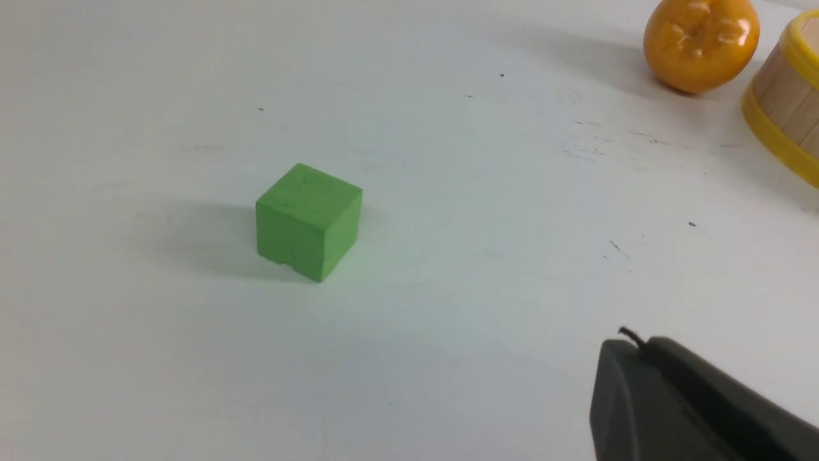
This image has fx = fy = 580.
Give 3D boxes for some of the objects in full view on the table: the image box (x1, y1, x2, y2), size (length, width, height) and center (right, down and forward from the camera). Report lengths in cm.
green cube block: [255, 164, 363, 282], [3.8, 3.4, 3.3], [-4.5, -0.2, 26.7] cm

